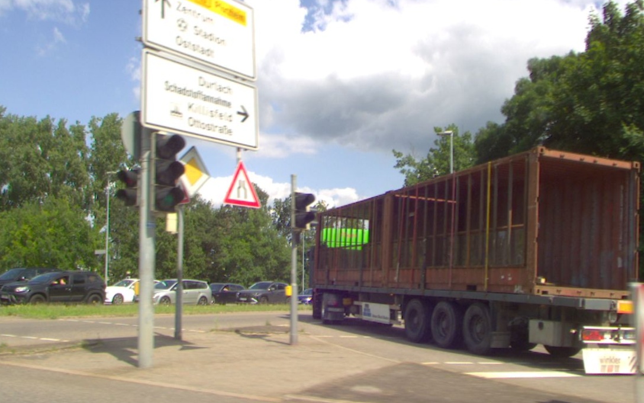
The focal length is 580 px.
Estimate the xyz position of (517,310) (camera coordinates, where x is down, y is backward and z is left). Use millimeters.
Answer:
(2048, -11249, -3794)

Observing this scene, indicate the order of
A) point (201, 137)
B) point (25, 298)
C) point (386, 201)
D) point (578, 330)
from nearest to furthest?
point (201, 137) → point (578, 330) → point (386, 201) → point (25, 298)

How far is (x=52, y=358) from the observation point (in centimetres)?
896

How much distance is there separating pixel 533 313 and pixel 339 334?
6.21 metres

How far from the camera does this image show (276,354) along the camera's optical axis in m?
10.6

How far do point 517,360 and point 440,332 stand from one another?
85.3 inches

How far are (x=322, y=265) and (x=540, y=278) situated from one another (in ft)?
37.5

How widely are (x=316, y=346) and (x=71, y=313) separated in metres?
10.5

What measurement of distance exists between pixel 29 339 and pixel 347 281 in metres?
9.69

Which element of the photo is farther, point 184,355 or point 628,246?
point 628,246

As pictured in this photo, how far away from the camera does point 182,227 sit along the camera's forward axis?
13051 millimetres

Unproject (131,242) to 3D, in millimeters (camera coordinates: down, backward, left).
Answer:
(5066, -73481, 24295)

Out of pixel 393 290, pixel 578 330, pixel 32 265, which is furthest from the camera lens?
pixel 32 265

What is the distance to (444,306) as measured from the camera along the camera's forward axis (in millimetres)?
13042

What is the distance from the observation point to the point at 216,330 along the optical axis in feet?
49.0

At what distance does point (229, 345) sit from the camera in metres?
11.9

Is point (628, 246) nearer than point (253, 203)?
No

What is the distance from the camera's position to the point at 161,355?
9.94 metres

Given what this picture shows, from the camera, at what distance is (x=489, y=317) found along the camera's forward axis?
11.5 meters

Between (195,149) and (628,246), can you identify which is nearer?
(195,149)

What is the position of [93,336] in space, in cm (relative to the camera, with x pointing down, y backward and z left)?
(292, -1283, 515)

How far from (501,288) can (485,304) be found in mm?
610

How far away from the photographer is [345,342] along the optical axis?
13476 millimetres
